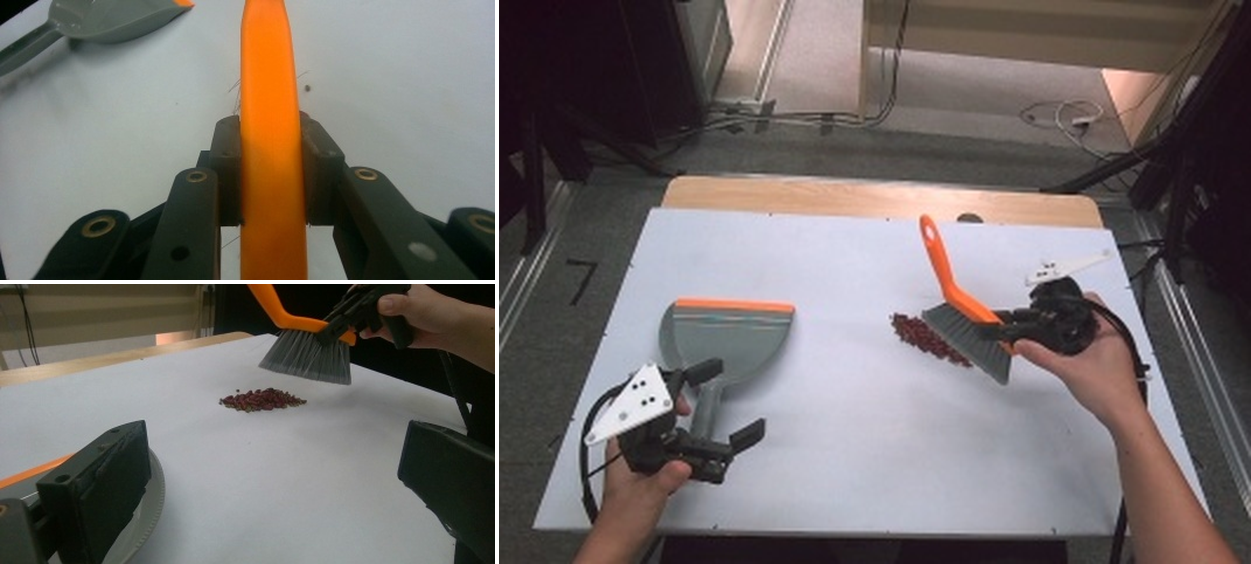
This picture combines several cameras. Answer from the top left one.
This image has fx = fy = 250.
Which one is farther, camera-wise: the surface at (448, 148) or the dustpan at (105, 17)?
the dustpan at (105, 17)
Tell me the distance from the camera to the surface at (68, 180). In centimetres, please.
24.6 centimeters
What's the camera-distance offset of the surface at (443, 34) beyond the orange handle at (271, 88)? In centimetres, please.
14.1 centimeters
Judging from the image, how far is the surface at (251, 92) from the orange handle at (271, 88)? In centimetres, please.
0.7 centimeters
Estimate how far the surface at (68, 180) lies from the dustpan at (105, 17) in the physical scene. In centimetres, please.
23.4 centimeters
